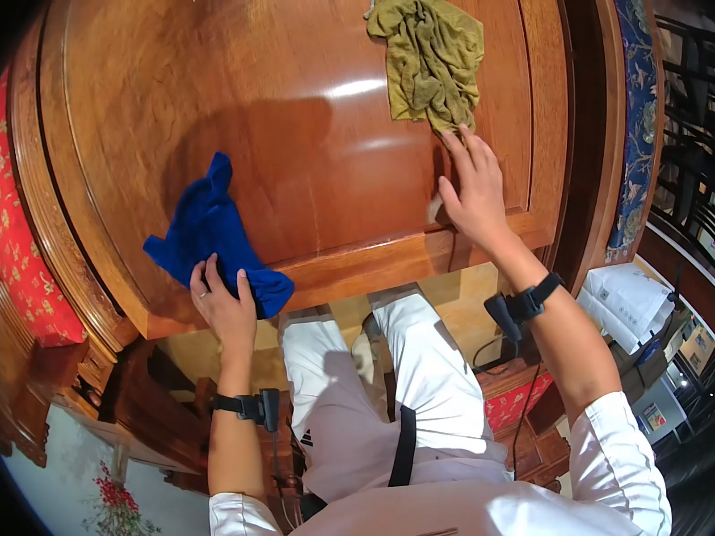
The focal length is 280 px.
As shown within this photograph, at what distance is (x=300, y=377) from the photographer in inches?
22.24

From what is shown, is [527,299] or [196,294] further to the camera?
[196,294]

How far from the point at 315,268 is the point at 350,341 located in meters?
0.907

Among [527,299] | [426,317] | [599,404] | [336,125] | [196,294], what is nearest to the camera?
[599,404]

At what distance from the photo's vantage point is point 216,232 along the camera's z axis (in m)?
0.376

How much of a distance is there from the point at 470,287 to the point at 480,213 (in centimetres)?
104.1

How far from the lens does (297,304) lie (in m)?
0.510

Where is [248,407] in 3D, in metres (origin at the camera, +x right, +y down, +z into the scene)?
(-0.157, 0.197, 0.333)

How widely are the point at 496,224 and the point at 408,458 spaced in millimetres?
379

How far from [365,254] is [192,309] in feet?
1.175

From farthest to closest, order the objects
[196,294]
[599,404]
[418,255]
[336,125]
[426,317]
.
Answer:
[426,317] > [418,255] > [196,294] > [336,125] > [599,404]

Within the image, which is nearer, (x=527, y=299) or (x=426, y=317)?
(x=527, y=299)

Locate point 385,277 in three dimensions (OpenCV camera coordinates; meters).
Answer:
(0.049, 0.016, 0.484)

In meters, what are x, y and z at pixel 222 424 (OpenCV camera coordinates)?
(-0.189, 0.215, 0.301)

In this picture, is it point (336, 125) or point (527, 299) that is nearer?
point (527, 299)

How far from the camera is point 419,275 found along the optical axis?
1.622 feet

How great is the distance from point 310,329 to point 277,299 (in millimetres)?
236

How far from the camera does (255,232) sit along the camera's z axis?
401 millimetres

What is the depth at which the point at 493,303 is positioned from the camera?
336mm

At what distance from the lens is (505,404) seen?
121.9cm

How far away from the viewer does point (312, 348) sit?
0.624 m

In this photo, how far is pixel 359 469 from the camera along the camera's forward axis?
1.293ft

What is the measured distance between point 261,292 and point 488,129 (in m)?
0.457
